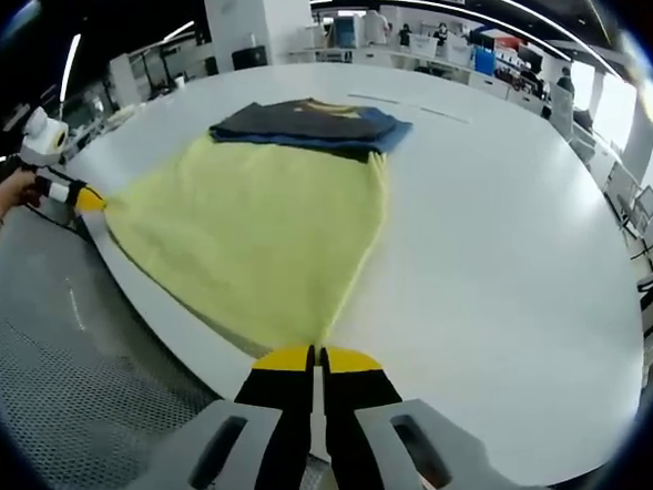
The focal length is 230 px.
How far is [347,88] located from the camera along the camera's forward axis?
1.730 feet

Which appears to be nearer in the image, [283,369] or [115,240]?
[283,369]

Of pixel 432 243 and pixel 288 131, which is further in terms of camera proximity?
pixel 288 131

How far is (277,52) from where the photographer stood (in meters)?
2.079

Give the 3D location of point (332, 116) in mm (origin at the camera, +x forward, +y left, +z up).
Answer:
(371, -11, 226)

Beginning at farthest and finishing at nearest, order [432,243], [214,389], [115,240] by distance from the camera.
1. [115,240]
2. [432,243]
3. [214,389]

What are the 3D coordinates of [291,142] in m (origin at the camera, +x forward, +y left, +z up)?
(0.311, 0.050, 0.147)

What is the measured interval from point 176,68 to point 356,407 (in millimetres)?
7278

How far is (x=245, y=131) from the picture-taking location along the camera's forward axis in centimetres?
34.3

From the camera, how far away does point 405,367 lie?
0.129 metres

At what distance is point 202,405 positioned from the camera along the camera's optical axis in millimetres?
116

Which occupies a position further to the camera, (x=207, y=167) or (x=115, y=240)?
(x=207, y=167)

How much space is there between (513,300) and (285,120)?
41.6 cm

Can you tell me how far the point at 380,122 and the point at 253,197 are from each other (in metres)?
0.250

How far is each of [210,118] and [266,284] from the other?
0.504m

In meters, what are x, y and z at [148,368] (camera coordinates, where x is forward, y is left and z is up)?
(0.129, 0.143, -0.101)

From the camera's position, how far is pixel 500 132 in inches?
14.51

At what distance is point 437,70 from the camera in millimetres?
3159

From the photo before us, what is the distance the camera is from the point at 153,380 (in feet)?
0.403

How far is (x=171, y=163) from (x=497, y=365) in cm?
49.0

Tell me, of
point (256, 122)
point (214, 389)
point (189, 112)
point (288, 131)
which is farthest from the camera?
point (189, 112)

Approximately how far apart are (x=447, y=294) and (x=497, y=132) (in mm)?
448

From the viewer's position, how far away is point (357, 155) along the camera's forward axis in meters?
0.280
